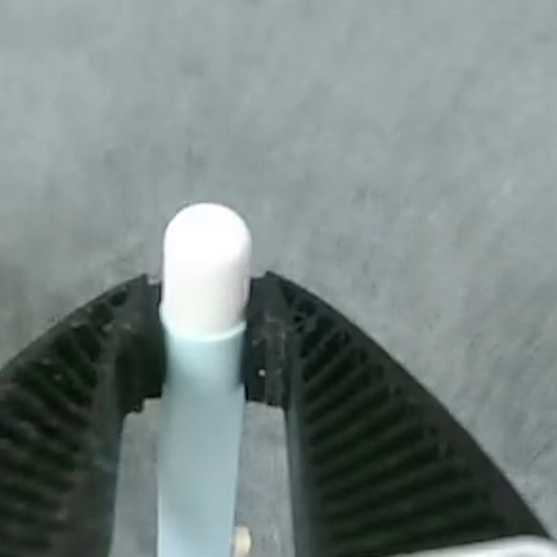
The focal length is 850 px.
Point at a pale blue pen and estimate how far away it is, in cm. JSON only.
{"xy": [199, 412], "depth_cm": 13.6}
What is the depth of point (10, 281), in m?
0.294
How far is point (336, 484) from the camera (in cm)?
9.5
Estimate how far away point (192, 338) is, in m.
0.128
